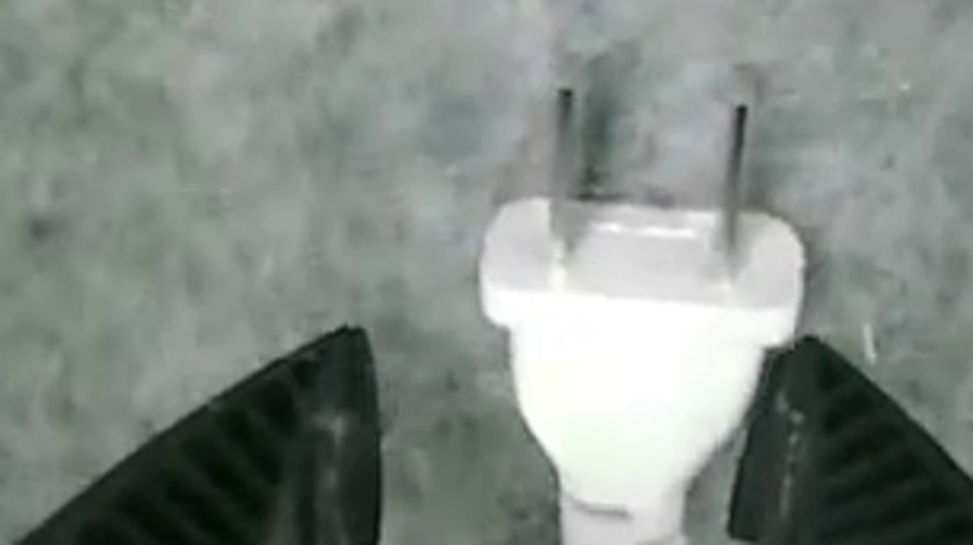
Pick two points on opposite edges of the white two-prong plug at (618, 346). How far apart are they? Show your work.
Actual size ≈ 2.3 cm
Opposite edges: (484, 283), (747, 407)
Apparent size = √((747 - 484)² + (407 - 283)²) = 291 px
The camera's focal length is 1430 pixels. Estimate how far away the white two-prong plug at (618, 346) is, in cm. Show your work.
Depth = focal length × actual size / apparent size = 1430 × 2.3 / 291 = 11.3 cm
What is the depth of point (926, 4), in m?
0.109
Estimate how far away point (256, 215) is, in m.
0.119
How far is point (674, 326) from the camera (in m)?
0.108
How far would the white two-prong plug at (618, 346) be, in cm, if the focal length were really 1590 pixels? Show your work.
Depth = focal length × actual size / apparent size = 1590 × 2.3 / 291 = 12.6 cm
